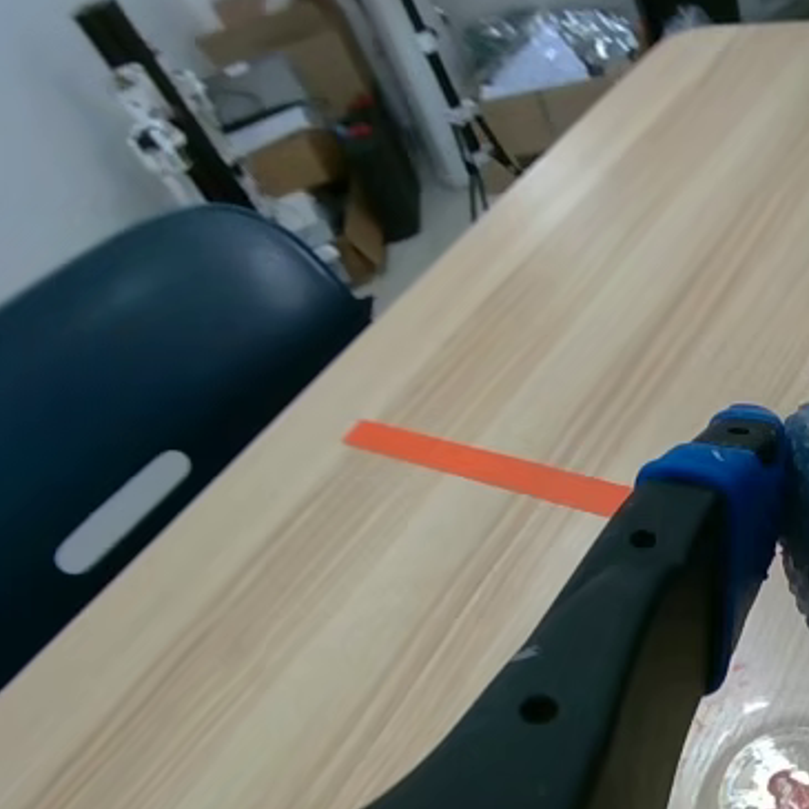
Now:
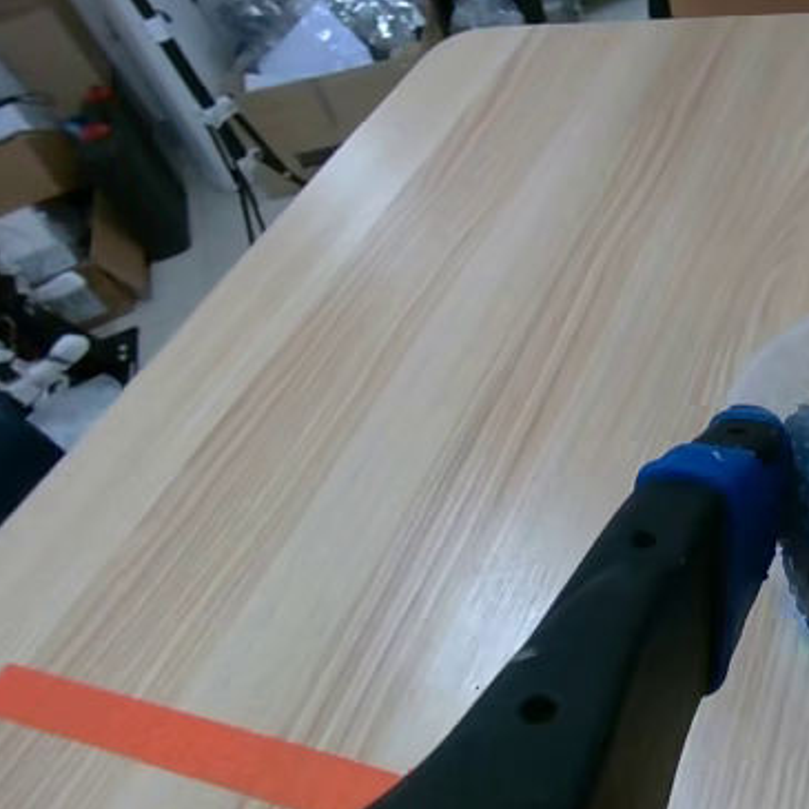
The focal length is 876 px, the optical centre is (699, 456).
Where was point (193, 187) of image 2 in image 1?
[426, 184]
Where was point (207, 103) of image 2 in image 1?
[454, 104]
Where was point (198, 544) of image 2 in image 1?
[484, 358]
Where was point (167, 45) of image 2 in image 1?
[431, 55]
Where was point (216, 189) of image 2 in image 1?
[444, 185]
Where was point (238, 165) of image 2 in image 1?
[473, 158]
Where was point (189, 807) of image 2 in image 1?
[478, 501]
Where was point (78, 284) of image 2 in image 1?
[334, 255]
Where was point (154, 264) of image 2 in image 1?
[389, 245]
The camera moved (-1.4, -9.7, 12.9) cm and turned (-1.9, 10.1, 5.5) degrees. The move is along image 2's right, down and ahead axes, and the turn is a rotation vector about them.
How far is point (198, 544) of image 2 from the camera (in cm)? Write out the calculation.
Match in image 1: (484, 358)
Lens distortion: small
Corrected for the turn = (484, 358) rotated by (1.9, -10.1, -5.5) degrees = (299, 352)
Shift in y = 352 - 544 = -192 px
Pixels from centre = 352 - 456 = -104 px
Depth = (focal length · move down - pixels from centre · move ahead) / shift = (876 · (-9.7) - (-104) · 12.9) / (-192) = (-8497.2 - (-1341.6)) / (-192) = -7155.6 / (-192) = 37.3 cm
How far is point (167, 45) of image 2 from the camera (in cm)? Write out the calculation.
Match in image 1: (431, 55)
Lens distortion: too large to triangulate
Estimated depth ≈ 137.1 cm
